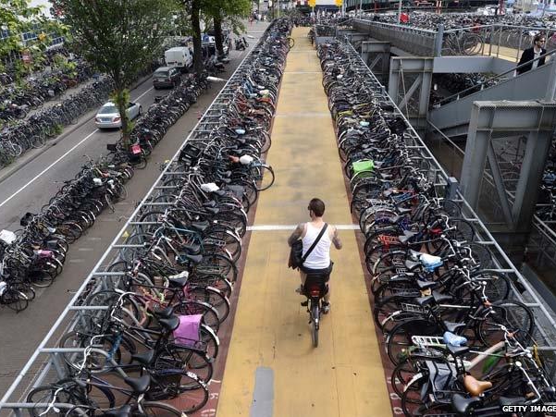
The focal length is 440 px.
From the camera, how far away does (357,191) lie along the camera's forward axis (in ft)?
26.5

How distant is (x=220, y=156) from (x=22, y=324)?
19.5 ft

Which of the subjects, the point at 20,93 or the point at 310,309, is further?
the point at 20,93

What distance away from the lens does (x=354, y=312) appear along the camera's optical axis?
5.72 m

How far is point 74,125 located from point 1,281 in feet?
50.6

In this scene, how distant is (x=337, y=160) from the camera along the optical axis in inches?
418

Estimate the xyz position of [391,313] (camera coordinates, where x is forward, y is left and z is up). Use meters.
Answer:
(5.11, -1.33, -1.23)

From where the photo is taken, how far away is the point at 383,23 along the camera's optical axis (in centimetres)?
2679

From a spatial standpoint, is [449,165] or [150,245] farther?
[449,165]

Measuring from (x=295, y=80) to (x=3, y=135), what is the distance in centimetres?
1247

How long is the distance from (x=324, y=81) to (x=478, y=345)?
45.6ft

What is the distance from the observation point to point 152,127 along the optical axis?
1991 cm

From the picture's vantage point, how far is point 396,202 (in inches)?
273

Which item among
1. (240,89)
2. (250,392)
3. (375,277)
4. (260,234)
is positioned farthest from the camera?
(240,89)

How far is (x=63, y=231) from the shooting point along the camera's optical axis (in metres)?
12.5

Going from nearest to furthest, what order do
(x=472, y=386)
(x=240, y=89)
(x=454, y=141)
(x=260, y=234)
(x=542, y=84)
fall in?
(x=472, y=386)
(x=260, y=234)
(x=542, y=84)
(x=240, y=89)
(x=454, y=141)

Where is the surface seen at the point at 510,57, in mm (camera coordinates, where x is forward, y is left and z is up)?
(14429, -7680, 4986)

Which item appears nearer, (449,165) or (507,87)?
(507,87)

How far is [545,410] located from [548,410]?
0.11 feet

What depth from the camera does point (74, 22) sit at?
15329mm

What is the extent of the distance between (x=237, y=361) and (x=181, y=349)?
78cm

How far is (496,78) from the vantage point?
12.6m

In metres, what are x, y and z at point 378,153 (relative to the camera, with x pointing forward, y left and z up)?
(8.90, -2.06, 1.13)
